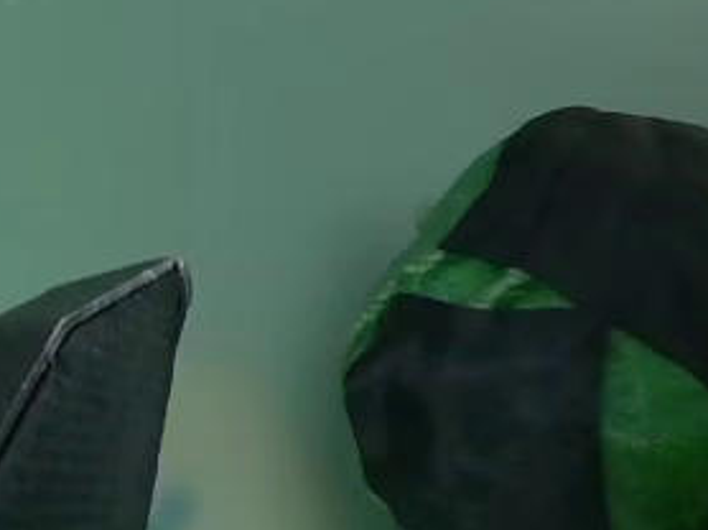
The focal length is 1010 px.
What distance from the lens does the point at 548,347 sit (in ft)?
0.333

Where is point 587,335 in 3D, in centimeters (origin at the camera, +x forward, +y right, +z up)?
(10.0, 2.4, -0.7)

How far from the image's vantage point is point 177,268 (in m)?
0.101

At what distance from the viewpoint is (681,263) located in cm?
10.1

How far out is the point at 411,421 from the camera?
10.9cm

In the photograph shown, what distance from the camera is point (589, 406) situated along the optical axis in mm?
98

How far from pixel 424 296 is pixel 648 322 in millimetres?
25

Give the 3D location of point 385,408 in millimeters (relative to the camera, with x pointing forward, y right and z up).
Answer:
(111, 4, -16)

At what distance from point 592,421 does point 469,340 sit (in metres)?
0.015

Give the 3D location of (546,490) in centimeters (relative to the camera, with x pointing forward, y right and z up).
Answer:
(10.0, 1.9, -2.2)

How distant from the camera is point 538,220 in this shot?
0.109m

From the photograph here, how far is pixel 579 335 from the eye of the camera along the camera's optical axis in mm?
101

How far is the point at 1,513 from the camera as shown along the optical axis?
66 millimetres

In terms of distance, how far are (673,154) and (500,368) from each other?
0.031 metres

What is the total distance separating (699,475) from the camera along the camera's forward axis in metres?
0.096
